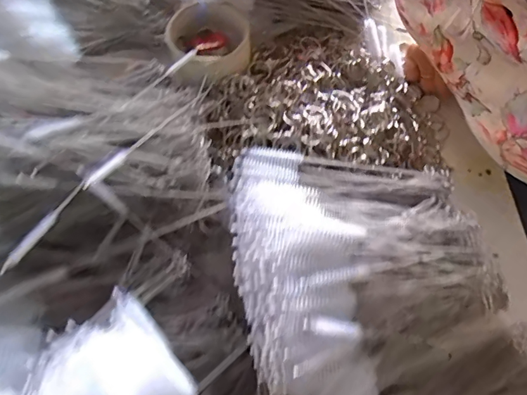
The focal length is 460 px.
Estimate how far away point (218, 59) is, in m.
0.450
